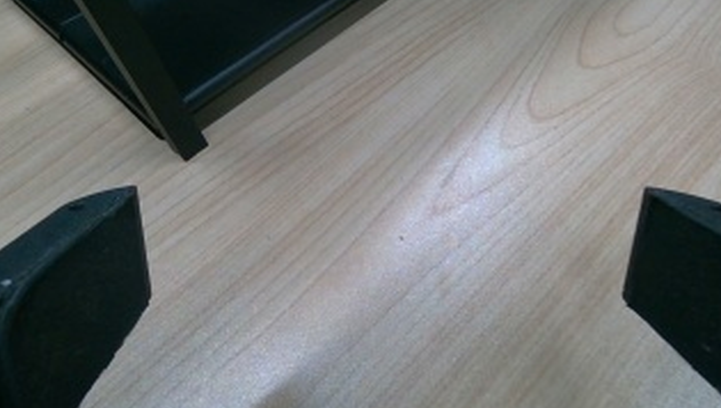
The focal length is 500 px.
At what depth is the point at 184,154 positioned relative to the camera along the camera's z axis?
21.9 cm

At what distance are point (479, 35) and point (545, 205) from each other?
110mm

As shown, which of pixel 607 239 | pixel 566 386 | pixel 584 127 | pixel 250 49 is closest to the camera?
pixel 566 386

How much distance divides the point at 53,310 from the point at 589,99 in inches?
8.33

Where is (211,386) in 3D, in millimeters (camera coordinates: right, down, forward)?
(-47, 58, 158)

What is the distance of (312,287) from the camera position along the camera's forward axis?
0.575ft

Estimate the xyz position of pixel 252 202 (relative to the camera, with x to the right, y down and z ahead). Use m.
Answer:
(-0.045, -0.001, 0.202)

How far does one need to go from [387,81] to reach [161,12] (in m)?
0.150

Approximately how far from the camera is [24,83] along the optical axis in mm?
282

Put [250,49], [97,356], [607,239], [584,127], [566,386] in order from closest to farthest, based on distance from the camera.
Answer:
[97,356], [566,386], [607,239], [584,127], [250,49]

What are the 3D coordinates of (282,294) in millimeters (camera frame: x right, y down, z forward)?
(-28, 32, 175)

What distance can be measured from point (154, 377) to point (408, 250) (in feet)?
0.313

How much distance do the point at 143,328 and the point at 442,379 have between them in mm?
104

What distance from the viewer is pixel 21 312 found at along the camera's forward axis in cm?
5.9

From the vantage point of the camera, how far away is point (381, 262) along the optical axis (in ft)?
0.583

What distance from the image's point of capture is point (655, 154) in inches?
7.55

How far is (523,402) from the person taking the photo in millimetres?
144

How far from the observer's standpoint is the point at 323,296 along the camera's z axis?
172mm

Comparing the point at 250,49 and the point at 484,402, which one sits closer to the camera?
the point at 484,402

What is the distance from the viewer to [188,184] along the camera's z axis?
21.4cm

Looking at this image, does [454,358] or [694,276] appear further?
[454,358]

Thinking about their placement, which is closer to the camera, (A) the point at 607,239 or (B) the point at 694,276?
(B) the point at 694,276

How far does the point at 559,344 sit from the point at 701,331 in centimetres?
7.3
